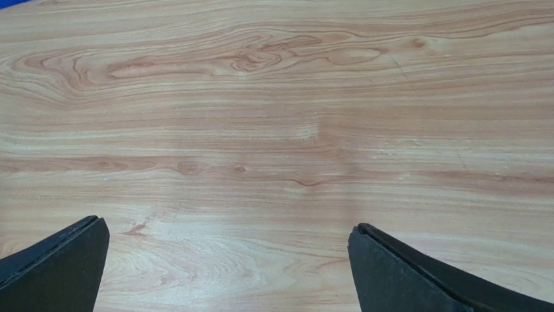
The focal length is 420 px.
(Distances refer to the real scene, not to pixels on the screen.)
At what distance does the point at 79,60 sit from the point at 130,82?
0.066m

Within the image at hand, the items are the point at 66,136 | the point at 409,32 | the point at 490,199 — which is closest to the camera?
the point at 490,199

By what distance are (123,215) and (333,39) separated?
9.77 inches

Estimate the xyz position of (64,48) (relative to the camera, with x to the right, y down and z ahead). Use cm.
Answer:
(-22.2, -11.3, 42.2)

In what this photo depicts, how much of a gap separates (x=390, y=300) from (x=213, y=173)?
275mm

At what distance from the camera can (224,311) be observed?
1.138 ft

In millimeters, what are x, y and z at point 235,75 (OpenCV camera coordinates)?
(-39, -73, 389)

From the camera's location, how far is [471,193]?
341 millimetres

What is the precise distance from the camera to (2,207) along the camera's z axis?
0.396m

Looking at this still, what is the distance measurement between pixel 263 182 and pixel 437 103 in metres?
0.155

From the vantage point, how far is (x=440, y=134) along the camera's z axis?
354mm

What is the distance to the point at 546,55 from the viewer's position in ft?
1.167

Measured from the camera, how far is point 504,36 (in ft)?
1.191

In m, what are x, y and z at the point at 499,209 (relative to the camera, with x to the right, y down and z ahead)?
(0.167, 0.041, 0.336)

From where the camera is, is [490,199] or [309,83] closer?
[490,199]

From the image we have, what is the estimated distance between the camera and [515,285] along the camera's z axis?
32.4 cm

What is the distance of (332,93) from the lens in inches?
14.67

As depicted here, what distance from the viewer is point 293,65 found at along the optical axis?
38.3cm

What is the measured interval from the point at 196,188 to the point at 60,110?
17.0cm

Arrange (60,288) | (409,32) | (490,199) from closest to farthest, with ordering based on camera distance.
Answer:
(60,288), (490,199), (409,32)

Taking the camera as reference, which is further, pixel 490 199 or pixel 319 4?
pixel 319 4

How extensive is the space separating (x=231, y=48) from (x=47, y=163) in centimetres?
21.6

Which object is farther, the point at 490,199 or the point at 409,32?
the point at 409,32
